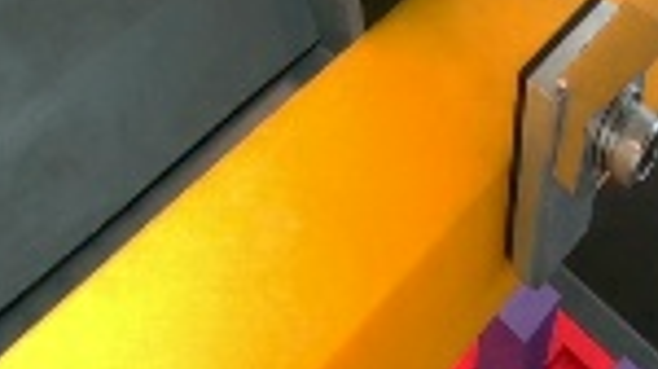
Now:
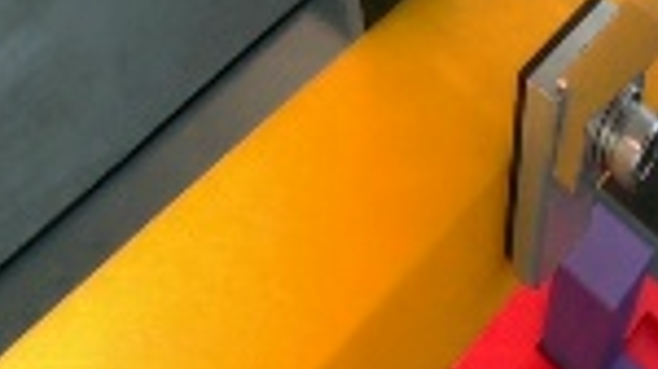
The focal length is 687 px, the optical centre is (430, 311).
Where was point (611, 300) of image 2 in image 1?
[525, 335]
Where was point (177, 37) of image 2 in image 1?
[171, 102]
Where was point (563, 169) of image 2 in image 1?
on the gripper
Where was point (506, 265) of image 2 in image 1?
on the gripper
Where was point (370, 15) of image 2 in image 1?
on the gripper
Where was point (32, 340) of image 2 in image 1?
on the gripper
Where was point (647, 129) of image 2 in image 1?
on the gripper
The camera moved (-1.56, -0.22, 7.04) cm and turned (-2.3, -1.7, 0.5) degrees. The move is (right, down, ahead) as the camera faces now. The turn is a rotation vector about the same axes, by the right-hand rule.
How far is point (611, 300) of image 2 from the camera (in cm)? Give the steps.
In image 1: (525, 335)
Lens distortion: small
Corrected for the turn = (525, 335) rotated by (2.3, 1.7, -0.5) degrees = (546, 307)
Disparity in x = 546 - 611 = -65 px
Pixels from centre = 546 - 430 = 116 px
Depth = (focal length × move right - pixels from centre × move ahead) / disparity = (687 × (-1.56) - 116 × 7.04) / (-65) = (-1071.72 - 816.64) / (-65) = -1888.36 / (-65) = 29.1 cm
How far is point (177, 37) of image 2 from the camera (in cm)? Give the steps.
In image 1: (171, 102)
Lens distortion: small, but non-square pixels can throw off triangulation
Depth ≈ 46.5 cm
